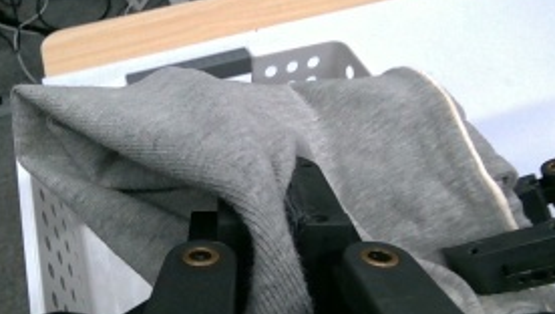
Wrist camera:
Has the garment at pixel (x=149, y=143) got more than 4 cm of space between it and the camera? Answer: Yes
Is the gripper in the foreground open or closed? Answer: It is mostly closed, with a fold of cloth between its fingers.
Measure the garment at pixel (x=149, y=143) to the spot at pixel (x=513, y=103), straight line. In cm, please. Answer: I get 36.8 cm.
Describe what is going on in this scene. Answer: A black gripper is holding a piece of grey, ribbed fabric that looks like a garment, above or partly in a white and grey basket with round holes. The basket is on a white surface with a wood-coloured edge. Another black mechanical part is visible at the right, and some cables lie in the top left corner.
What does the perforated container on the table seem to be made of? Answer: Plastic, by the look of it.
